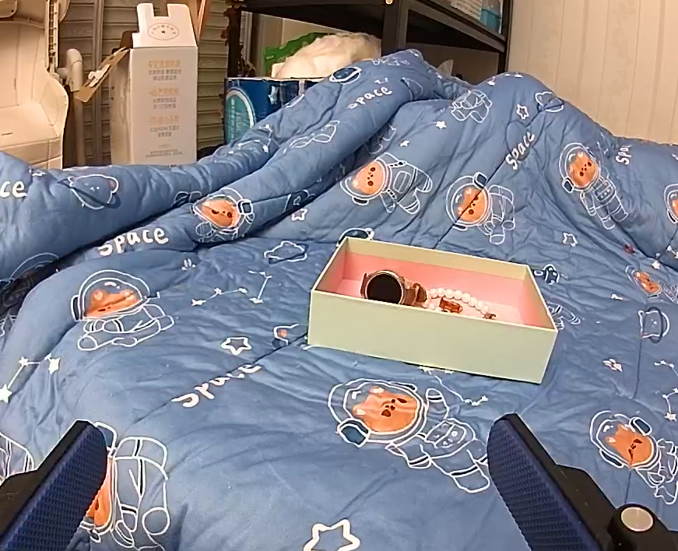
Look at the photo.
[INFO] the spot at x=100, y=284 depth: 0.377 m
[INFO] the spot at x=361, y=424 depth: 0.296 m
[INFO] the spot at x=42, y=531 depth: 0.069 m
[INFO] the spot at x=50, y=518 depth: 0.074 m
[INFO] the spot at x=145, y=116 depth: 0.696 m
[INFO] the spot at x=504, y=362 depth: 0.359 m
